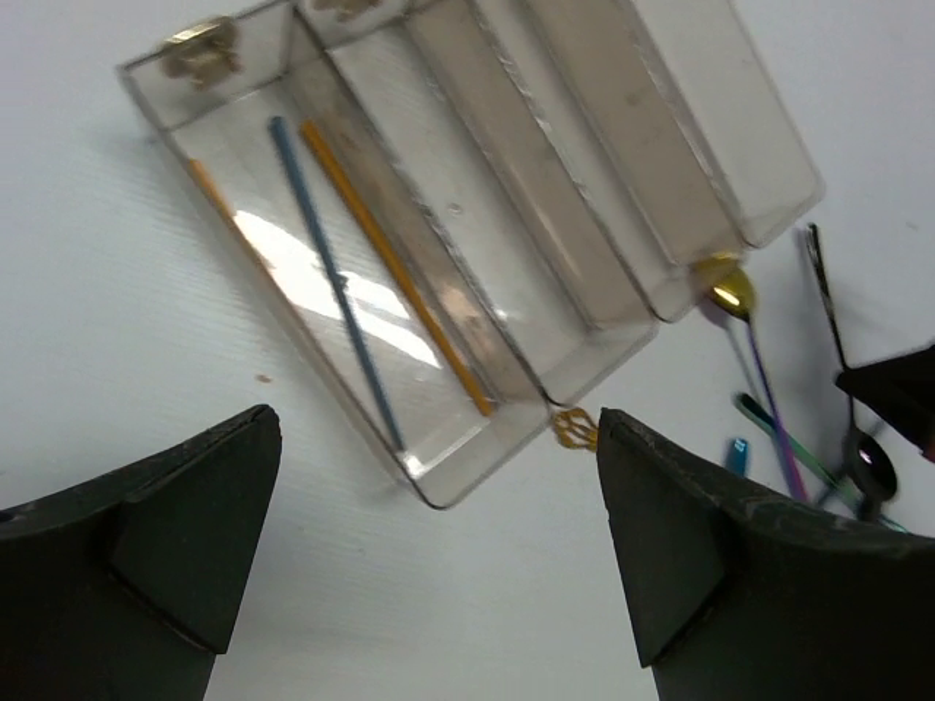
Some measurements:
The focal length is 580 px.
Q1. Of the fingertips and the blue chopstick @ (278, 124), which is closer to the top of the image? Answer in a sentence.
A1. The blue chopstick @ (278, 124) is closer to the top edge than the fingertips.

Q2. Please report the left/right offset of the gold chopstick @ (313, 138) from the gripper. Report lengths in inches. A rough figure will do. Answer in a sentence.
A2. The sideways correction needed to align the end effector with the gold chopstick @ (313, 138) is 3 inches left.

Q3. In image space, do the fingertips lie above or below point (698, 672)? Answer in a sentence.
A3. In the picture, the fingertips are above point (698, 672).

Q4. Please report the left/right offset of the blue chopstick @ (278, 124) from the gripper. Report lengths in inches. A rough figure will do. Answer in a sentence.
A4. The sideways correction needed to align the end effector with the blue chopstick @ (278, 124) is 4 inches left.

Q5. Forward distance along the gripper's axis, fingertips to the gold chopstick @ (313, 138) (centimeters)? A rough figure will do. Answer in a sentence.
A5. Moving straight along its axis, the tool tip reaches the level of the gold chopstick @ (313, 138) after 20 centimeters.

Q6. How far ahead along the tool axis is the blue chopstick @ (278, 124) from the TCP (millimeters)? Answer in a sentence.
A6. Measured along the approach axis, the fingertips are short of the blue chopstick @ (278, 124) by 200 millimeters.

